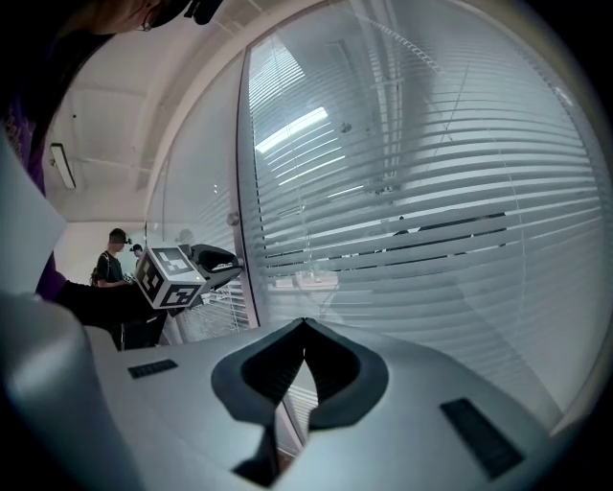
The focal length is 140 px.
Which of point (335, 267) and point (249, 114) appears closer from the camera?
point (335, 267)

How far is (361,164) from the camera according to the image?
0.736ft

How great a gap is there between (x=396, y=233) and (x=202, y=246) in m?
0.37

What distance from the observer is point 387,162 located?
20.2 cm

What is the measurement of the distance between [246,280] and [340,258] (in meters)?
0.23

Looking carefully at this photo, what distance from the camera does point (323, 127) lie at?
0.841 ft

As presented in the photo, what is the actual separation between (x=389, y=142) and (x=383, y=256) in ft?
0.64

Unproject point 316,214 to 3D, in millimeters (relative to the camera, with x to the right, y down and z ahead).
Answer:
(18, -57, 270)

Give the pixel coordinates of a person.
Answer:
(111, 258)

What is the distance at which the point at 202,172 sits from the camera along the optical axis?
0.51 meters

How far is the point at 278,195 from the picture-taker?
1.040 ft

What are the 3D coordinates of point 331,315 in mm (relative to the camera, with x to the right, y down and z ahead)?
(47, 135, 255)

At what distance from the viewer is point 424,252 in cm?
18.0

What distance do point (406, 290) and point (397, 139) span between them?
0.814 feet

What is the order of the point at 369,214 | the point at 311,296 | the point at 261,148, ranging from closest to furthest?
the point at 369,214, the point at 311,296, the point at 261,148

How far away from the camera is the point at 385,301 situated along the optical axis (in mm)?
209

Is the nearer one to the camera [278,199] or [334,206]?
[334,206]

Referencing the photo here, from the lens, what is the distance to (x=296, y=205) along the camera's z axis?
0.959 ft
